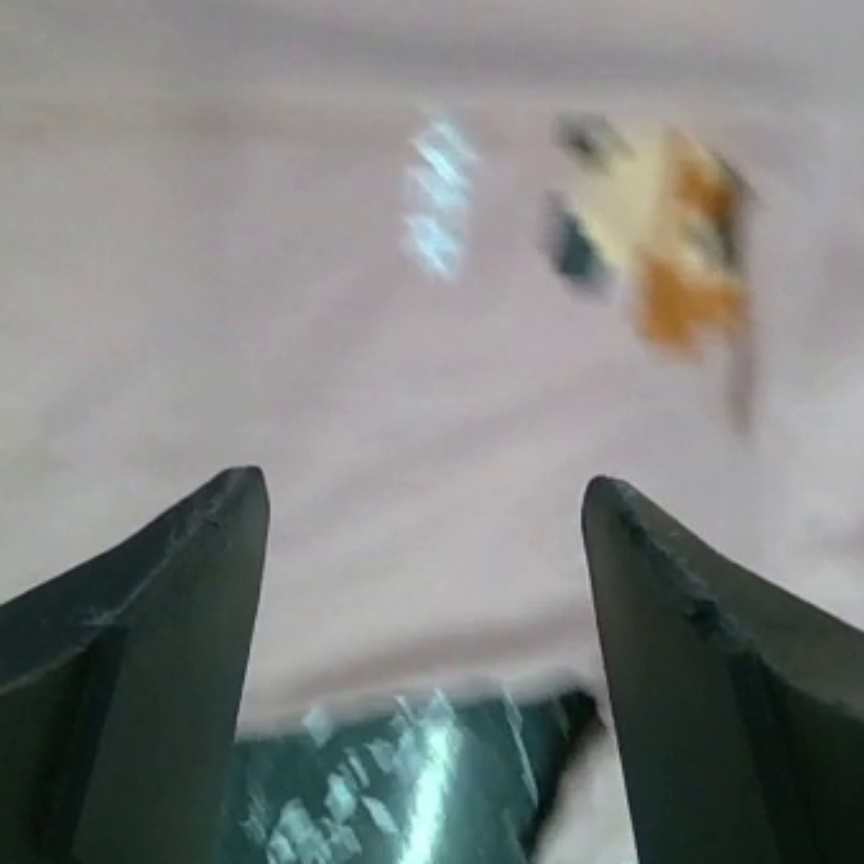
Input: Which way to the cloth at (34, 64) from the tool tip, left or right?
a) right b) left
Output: b) left
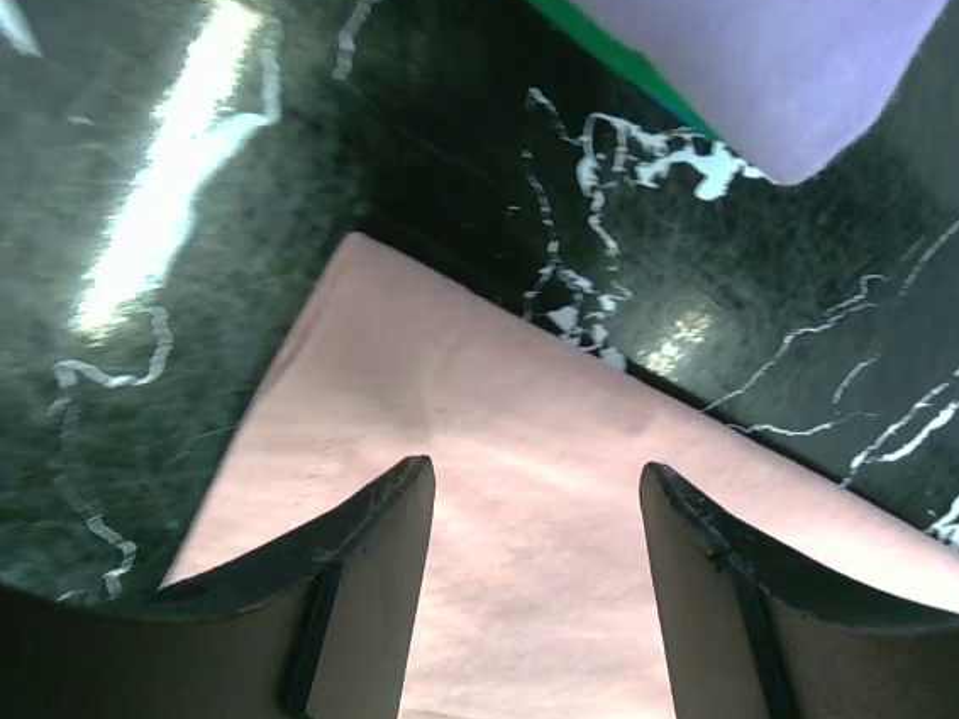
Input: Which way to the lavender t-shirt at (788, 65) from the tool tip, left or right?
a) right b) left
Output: a) right
